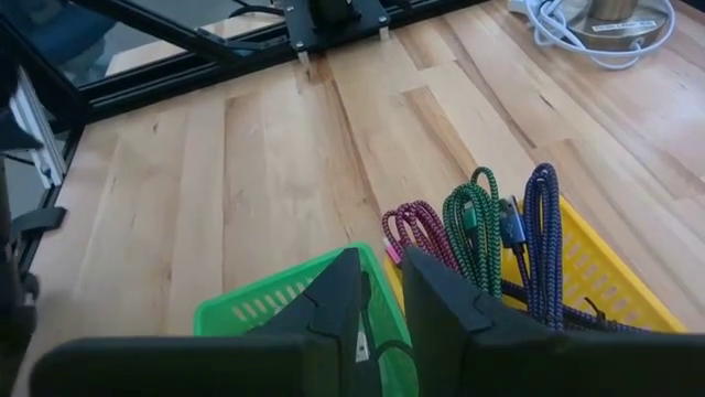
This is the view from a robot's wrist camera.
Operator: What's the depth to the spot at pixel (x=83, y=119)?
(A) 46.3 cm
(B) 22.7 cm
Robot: (A) 46.3 cm
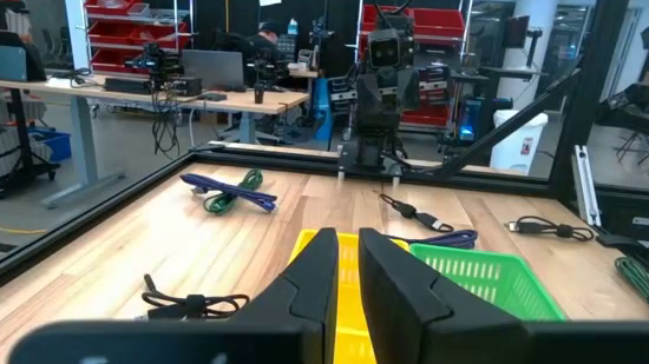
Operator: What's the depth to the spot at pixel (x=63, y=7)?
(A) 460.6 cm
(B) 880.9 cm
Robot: (A) 460.6 cm
